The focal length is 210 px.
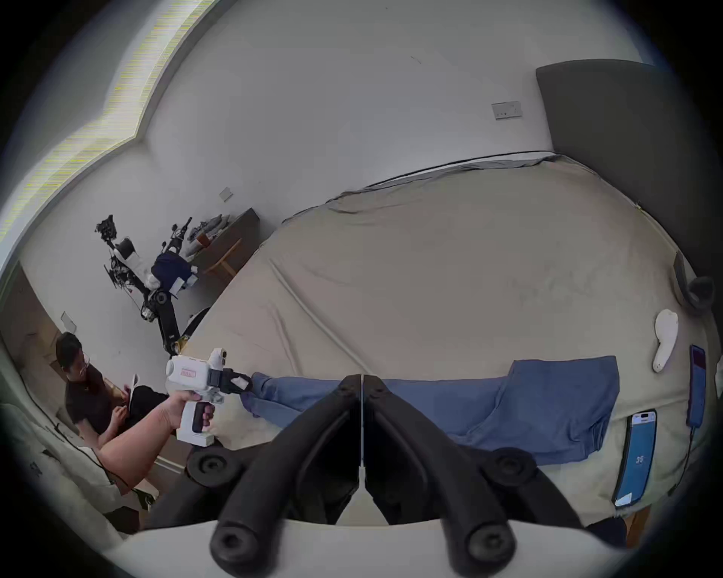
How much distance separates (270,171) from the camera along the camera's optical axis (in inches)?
53.95

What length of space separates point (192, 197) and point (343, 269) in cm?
221.3

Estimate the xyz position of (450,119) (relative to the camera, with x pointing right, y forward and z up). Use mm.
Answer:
(494, 868, 941)

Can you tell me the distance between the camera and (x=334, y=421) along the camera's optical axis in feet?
0.233

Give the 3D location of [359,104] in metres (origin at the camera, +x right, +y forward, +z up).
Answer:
(-0.013, 0.925, 1.063)

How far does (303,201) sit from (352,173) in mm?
465

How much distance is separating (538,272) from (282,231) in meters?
1.463

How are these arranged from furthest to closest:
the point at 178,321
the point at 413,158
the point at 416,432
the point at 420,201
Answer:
1. the point at 178,321
2. the point at 413,158
3. the point at 420,201
4. the point at 416,432

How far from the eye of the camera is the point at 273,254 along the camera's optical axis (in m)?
1.121

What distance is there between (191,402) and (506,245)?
32.17 inches

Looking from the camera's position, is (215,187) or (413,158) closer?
(413,158)

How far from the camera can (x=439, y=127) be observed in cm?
92.5

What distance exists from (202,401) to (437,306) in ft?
1.792

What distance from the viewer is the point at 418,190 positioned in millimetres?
908

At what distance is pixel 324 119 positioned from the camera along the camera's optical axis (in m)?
1.031

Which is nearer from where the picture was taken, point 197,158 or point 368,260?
point 368,260

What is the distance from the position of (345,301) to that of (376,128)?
3.557 feet

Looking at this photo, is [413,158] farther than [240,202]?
No

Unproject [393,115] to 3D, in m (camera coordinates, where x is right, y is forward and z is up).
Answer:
(0.182, 0.939, 0.980)

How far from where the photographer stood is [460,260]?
1.584 ft

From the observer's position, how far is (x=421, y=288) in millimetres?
476

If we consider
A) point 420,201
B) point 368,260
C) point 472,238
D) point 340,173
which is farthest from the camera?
point 340,173

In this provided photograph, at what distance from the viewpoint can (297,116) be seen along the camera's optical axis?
1033mm
